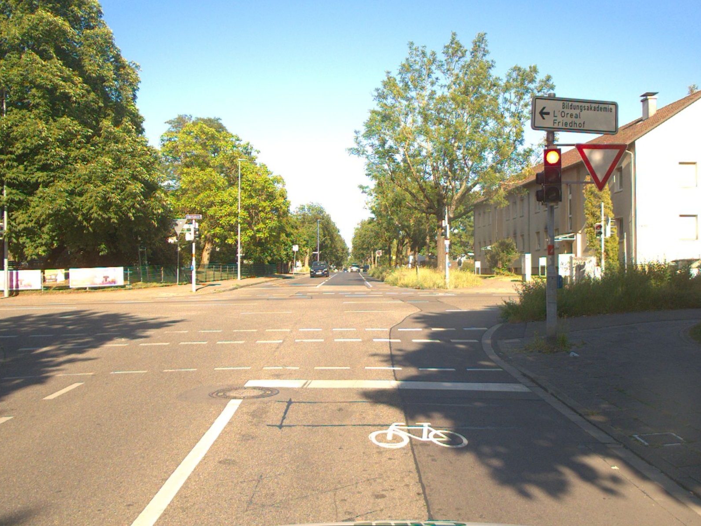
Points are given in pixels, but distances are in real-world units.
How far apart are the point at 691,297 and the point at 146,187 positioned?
2524cm

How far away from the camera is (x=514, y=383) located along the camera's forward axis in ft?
28.5

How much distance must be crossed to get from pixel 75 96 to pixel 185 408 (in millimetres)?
28050

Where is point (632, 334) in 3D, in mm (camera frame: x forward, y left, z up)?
(11721, -4728, -1147)

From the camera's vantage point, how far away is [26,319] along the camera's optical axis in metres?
20.0

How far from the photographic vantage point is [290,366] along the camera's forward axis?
9937 mm

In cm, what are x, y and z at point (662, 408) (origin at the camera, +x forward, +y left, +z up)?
(686, -306, -136)

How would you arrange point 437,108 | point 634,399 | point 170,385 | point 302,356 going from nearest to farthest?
1. point 634,399
2. point 170,385
3. point 302,356
4. point 437,108

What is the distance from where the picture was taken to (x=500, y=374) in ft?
30.4

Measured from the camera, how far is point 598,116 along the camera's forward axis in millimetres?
11325

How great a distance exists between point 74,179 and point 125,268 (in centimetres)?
989

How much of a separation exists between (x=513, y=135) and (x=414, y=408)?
33183 mm

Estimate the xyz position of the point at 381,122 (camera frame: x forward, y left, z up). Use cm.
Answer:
(3802, -170, 718)

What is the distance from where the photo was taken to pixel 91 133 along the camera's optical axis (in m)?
33.6

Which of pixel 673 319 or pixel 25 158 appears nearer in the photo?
pixel 673 319

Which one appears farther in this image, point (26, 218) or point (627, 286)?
point (26, 218)

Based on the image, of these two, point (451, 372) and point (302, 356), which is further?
point (302, 356)

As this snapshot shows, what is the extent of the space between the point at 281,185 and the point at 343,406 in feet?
157

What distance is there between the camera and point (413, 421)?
6.72 metres

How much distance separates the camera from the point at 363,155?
134ft

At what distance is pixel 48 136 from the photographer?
30.9 metres

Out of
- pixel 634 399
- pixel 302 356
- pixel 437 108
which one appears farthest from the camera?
pixel 437 108

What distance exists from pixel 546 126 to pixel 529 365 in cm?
370
